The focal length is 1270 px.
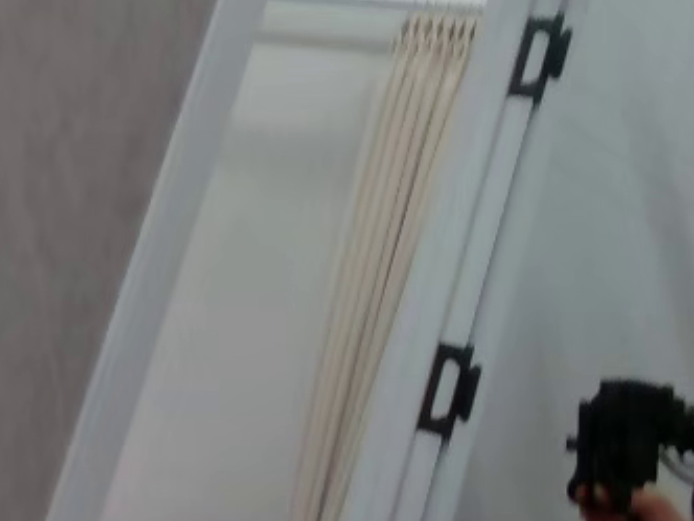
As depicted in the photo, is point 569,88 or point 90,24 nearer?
point 90,24

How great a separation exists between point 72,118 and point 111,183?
6.2 centimetres

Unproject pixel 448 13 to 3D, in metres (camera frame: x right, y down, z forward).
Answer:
(0.149, -0.366, 1.904)

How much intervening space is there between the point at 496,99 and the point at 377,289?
44.9 centimetres

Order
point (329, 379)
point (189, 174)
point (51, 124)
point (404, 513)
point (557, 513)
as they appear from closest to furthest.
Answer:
point (51, 124) → point (189, 174) → point (404, 513) → point (557, 513) → point (329, 379)

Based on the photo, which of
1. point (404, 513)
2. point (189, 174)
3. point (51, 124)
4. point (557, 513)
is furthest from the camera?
point (557, 513)

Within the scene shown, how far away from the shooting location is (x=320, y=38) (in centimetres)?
230.7

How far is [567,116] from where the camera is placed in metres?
1.452

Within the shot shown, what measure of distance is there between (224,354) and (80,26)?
150.6 cm

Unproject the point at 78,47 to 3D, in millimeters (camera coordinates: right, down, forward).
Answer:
(-161, -129, 754)

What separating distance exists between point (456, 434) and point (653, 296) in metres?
0.409

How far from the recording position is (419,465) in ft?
4.529

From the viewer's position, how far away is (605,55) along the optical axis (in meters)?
1.502

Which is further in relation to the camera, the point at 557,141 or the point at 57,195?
the point at 557,141

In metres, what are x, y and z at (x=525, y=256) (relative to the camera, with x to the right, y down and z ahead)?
(0.193, -0.005, 1.423)

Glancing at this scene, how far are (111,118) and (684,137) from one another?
1.060 m

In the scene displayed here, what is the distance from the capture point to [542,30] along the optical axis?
1475 millimetres

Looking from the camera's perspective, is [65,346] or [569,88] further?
[569,88]

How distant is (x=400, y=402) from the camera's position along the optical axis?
140.5 centimetres

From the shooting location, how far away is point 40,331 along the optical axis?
0.780 meters

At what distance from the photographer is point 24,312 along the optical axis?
76.4 centimetres

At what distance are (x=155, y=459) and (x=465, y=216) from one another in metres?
0.998

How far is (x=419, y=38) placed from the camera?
75.30 inches
